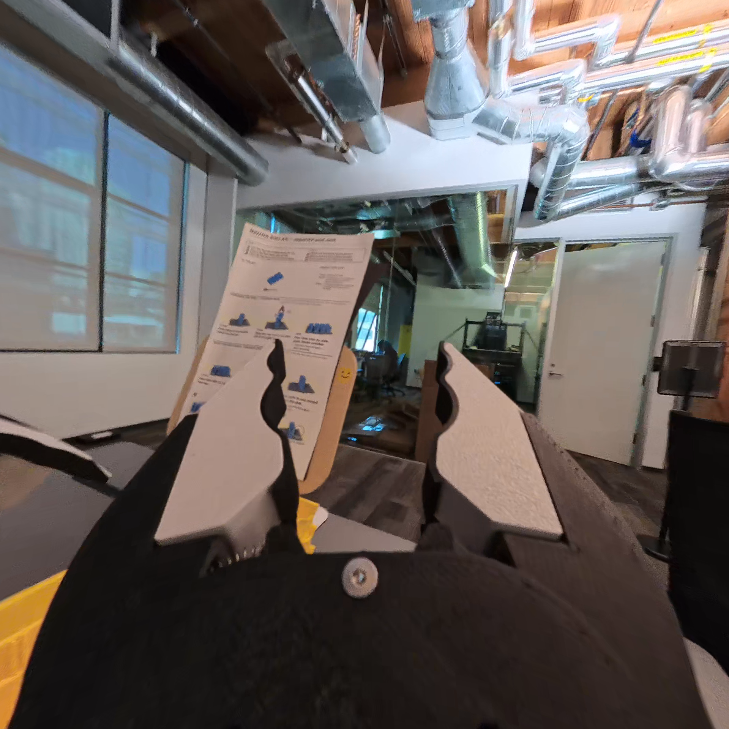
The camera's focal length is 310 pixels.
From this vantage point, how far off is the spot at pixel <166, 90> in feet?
Around 7.3 ft.

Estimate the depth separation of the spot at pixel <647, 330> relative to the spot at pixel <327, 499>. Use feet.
Something like 3.9 ft.

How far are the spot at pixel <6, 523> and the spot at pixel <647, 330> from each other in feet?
It comes to 14.8 ft.

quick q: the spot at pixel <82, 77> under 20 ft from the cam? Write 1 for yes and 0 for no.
1

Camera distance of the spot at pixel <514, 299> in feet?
I'd estimate 13.6 ft.

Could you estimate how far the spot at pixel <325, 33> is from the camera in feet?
Roughly 5.6 ft.

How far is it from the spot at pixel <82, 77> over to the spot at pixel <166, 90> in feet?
2.5 ft or so.

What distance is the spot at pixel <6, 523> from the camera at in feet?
Roughly 1.6 ft from the viewpoint.

